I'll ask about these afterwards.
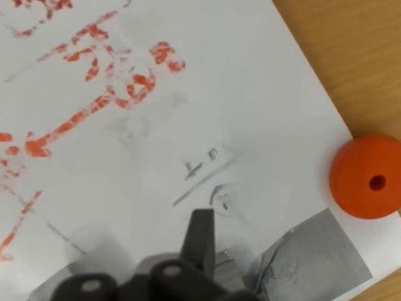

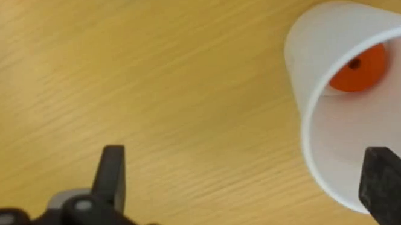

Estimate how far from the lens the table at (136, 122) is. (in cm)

30.1

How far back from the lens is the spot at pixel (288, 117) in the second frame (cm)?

30.0

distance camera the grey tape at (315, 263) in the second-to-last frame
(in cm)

21.1

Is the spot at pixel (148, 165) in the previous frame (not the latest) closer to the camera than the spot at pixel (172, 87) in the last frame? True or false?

True

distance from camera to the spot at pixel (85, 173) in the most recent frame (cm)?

31.7

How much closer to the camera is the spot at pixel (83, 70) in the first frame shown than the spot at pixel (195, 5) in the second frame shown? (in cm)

8.7

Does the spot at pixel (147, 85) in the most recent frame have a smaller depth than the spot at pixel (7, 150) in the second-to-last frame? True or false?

False

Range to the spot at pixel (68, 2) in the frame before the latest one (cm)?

17.0

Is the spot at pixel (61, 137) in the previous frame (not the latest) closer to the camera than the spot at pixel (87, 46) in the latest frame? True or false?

True

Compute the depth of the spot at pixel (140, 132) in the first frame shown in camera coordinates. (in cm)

18.6

